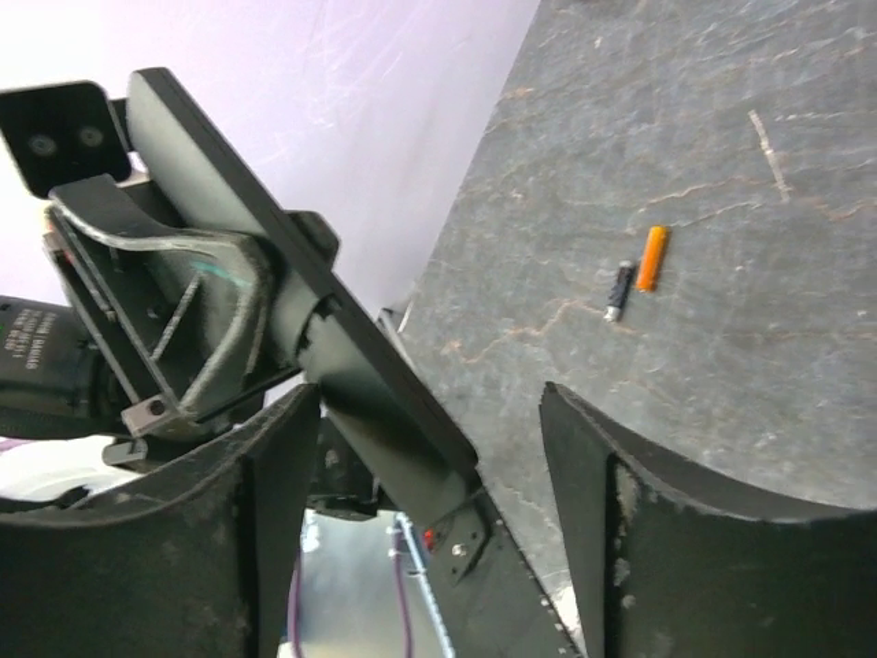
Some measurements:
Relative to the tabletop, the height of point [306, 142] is 17.7 centimetres.
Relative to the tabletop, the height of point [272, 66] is 23.7 centimetres.
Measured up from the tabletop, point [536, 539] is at 0.0 centimetres.
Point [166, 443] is 25.7 centimetres above the tabletop.
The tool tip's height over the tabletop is 20.6 centimetres.
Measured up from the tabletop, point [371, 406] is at 22.4 centimetres.
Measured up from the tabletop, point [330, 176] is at 13.8 centimetres.
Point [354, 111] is 13.7 centimetres above the tabletop.
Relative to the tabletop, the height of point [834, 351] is 0.0 centimetres.
